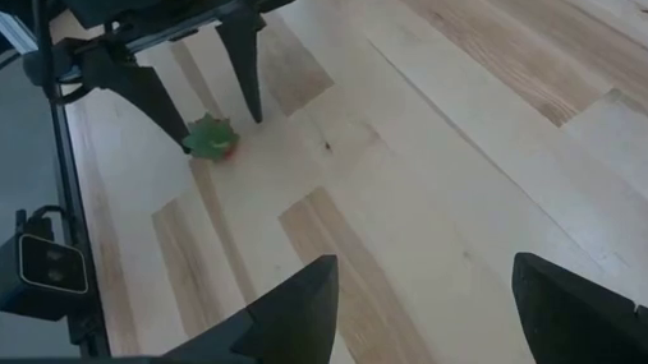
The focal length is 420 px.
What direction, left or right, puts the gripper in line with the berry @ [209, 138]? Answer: left
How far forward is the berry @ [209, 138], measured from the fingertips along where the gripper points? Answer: roughly 21.9 cm
